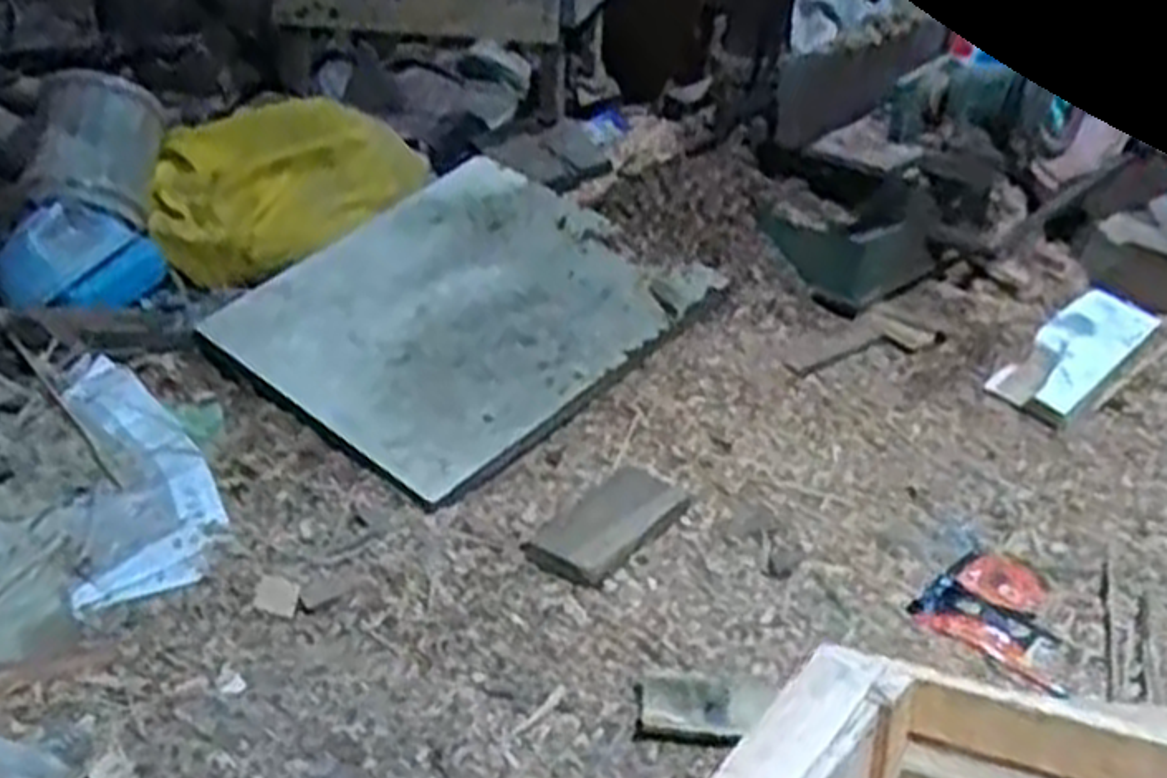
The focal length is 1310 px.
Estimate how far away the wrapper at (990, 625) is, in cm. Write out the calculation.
Opposite edges: (906, 607), (1066, 694)
Real span ≈ 14.6 cm
Apparent span = sqrt((1066 - 906)^2 + (694 - 607)^2) = 182 px
Distance from the camera = focal length * real span / apparent span = 1310 * 14.6 / 182 = 105.1 cm
